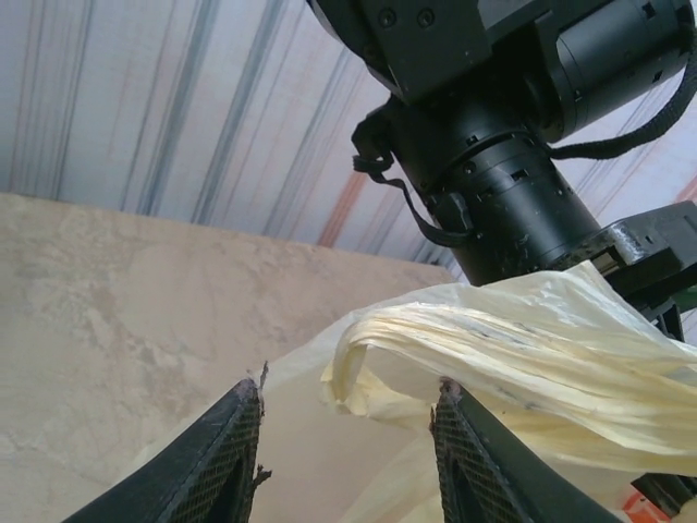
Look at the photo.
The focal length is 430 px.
Is the handle strip near 523,361 at less than 2 inches from the camera? (yes/no) No
Now find how far the spot at 127,170 is from the handle strip near 523,361. Straight line: 22.5 inches.
how far is the spot at 620,94 from the spot at 225,360 in real life 13.4 inches
Which has more distance from the camera: the spot at 32,175 or the spot at 225,360? Probably the spot at 32,175.
